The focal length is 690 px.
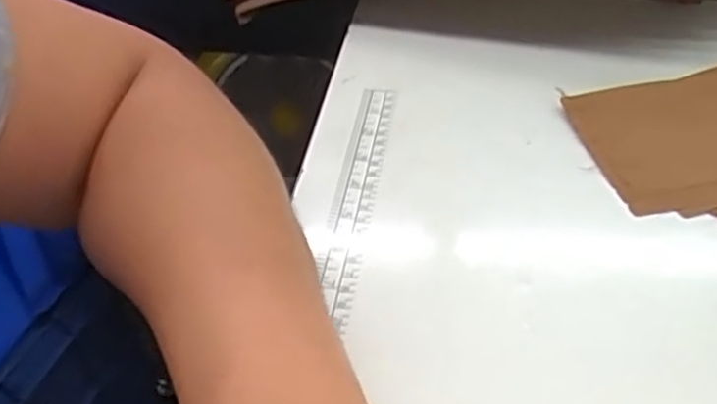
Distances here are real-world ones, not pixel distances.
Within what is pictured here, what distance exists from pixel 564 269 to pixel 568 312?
31 mm

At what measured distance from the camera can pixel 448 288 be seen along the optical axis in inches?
17.51

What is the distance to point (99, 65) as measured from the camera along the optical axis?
1.030 feet

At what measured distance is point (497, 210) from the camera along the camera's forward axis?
0.42 m

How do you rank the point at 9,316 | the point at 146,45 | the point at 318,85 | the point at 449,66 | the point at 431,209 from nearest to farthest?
1. the point at 146,45
2. the point at 431,209
3. the point at 449,66
4. the point at 9,316
5. the point at 318,85

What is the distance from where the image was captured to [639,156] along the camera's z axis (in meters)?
0.39

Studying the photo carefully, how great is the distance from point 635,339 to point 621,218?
0.09 metres

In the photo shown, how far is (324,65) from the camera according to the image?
0.85 metres

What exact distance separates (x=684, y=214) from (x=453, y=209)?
136 mm

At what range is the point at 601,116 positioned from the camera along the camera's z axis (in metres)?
0.43

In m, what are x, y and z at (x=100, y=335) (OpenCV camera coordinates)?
(-0.306, 0.163, 0.881)

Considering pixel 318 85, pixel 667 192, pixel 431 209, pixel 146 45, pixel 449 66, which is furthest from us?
pixel 318 85

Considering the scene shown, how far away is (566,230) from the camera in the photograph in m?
0.40

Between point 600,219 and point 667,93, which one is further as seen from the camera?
point 667,93

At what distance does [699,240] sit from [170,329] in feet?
0.92

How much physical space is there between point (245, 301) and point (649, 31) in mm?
421

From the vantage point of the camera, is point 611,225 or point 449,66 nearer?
point 611,225

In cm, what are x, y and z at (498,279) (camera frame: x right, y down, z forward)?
(9.0, 4.9, 43.1)

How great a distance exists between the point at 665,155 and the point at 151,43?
276 mm

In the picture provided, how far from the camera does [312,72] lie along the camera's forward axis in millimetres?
833

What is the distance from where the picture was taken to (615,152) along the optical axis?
0.40 metres

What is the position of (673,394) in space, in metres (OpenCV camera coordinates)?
(0.197, 0.120, 0.406)

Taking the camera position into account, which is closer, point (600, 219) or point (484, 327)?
point (600, 219)
